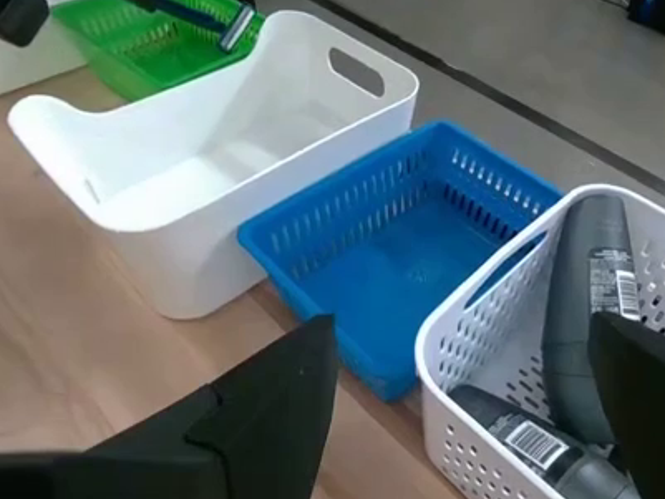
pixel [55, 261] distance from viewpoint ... 34.5 centimetres
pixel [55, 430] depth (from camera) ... 27.4 centimetres
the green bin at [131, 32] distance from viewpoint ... 48.4 centimetres
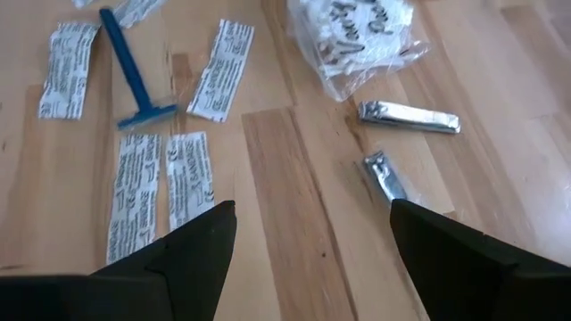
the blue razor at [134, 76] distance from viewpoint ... 19.9 centimetres
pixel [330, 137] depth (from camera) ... 21.1 centimetres
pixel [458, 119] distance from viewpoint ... 22.1 centimetres
